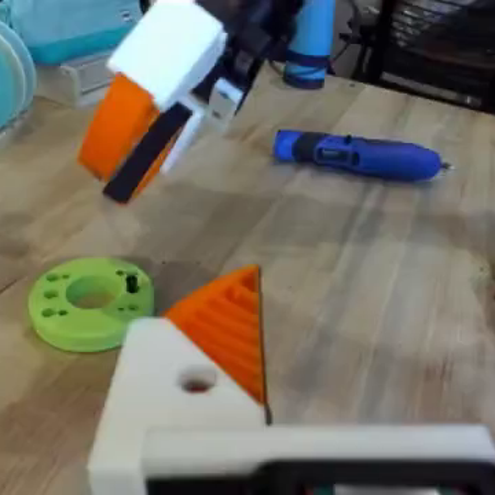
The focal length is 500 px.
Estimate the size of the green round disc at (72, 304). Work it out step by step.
Actual span ~ 8.7 cm
Opposite edges: (28, 304), (153, 304)
Apparent span = 153 - 28 = 125 px
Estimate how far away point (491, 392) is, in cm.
37.0
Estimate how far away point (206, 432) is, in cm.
11.3
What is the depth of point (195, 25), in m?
0.278
